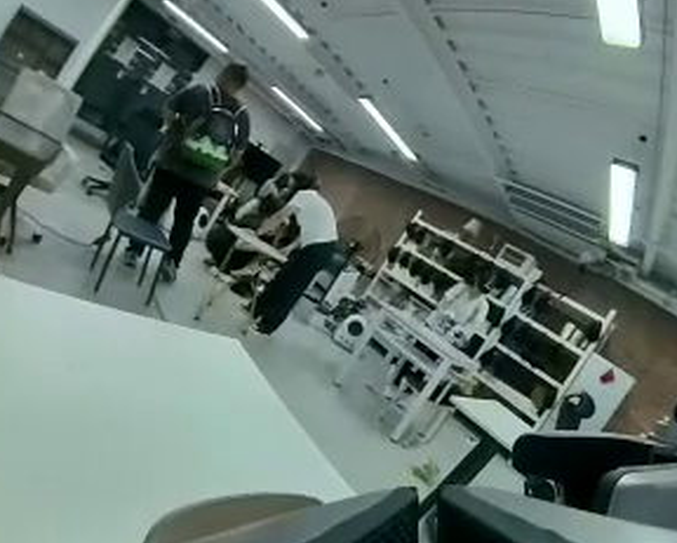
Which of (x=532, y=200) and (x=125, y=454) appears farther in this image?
(x=532, y=200)

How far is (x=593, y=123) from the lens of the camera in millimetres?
2272

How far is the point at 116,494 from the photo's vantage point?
24.2 cm

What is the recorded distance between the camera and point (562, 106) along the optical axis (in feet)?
7.84

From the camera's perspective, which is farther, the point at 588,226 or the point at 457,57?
the point at 588,226

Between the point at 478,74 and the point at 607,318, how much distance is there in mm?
2801

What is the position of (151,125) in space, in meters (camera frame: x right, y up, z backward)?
(-2.203, 1.698, -3.984)

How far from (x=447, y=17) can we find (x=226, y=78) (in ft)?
5.65

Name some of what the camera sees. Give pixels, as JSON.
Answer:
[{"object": "case", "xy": [212, 527]}]

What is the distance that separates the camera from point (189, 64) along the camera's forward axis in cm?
516.4

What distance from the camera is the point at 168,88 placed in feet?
16.87

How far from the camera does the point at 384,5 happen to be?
2787mm

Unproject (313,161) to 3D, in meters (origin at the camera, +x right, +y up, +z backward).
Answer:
(-0.400, 1.675, -5.421)

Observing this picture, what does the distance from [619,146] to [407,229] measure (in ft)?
8.90

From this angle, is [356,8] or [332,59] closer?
[356,8]

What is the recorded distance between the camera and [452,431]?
3090 millimetres

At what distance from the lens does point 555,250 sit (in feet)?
12.60

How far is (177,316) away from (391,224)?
3.06 m
